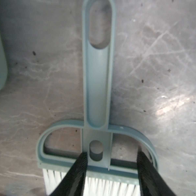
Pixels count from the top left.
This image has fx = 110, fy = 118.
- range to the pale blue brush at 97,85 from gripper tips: 6 centimeters
